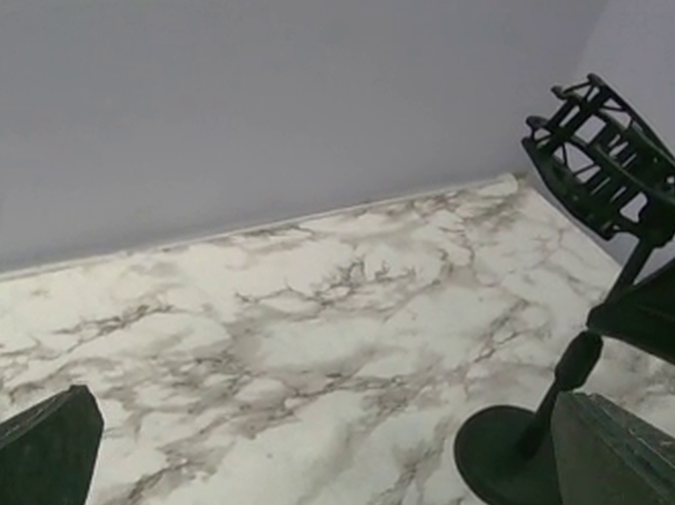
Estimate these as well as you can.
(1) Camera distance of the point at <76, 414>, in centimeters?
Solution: 13.9
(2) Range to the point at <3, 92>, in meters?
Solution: 0.600
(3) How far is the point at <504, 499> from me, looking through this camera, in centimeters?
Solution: 61.2
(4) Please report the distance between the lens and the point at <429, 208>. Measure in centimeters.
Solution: 93.1
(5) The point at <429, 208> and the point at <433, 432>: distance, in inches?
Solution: 13.3
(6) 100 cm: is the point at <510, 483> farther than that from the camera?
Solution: No
